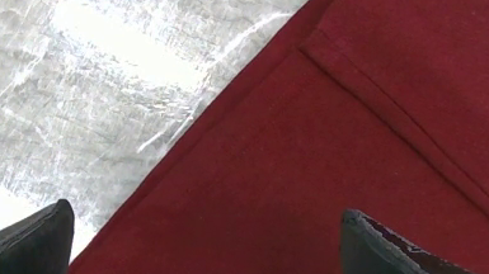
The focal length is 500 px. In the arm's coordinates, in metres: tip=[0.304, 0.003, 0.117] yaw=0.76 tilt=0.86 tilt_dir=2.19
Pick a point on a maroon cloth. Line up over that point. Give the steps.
Maroon cloth: at (445, 98)
Where the gripper would land: (180, 187)
Gap right in the image ≈ 0.140 m
Gap up in the image ≈ 0.047 m
Image right, in the arm's axes = (cos(yaw), sin(yaw)) = (cos(0.76), sin(0.76)) = (0.725, 0.689)
Image up, in the arm's axes = (-sin(yaw), cos(yaw)) = (-0.689, 0.725)
Move = gap right · image right + gap up · image up = 0.140 · (0.725, 0.689) + 0.047 · (-0.689, 0.725) = (0.069, 0.131) m
Target = tip + move = (0.304, 0.003) + (0.069, 0.131) = (0.373, 0.134) m
Distance to move = √(0.069² + 0.131²) = 0.148 m
Lined up already (within 0.02 m)? 0.148 ≥ 0.02, so no
